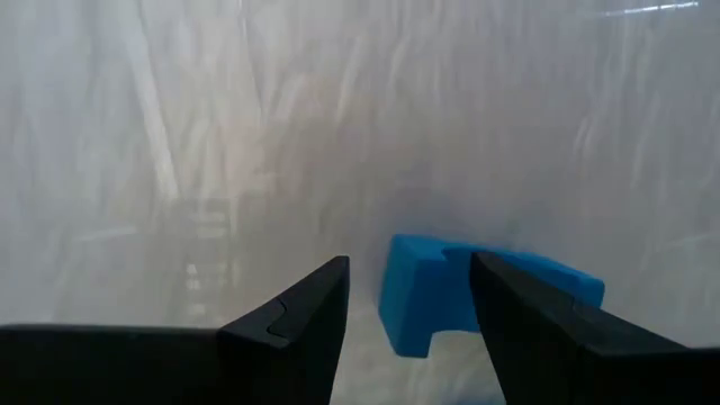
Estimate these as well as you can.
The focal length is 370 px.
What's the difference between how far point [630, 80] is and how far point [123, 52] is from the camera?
27 mm.
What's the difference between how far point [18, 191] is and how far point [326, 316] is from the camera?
31 mm.
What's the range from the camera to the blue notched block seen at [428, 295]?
107 mm.
